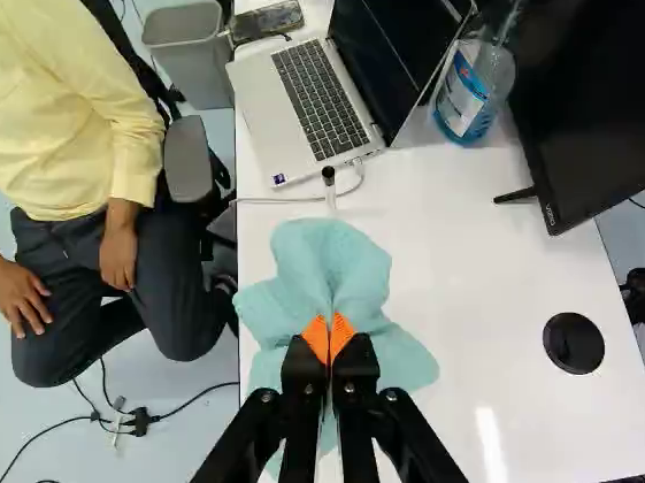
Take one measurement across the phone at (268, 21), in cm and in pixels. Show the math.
Real span ≈ 15.8 cm
Edge pixels: (231, 31), (302, 12)
Apparent span = sqrt((302 - 231)^2 + (31 - 12)^2) = 73 px
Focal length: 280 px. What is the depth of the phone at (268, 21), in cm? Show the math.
Depth = focal length * real span / apparent span = 280 * 15.8 / 73 = 60.6 cm
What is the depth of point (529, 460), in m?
0.372
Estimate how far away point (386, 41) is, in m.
0.435
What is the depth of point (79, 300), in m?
0.708
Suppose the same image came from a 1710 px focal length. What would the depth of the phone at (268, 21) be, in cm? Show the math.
Depth = focal length * real span / apparent span = 1710 * 15.8 / 73 = 370.1 cm
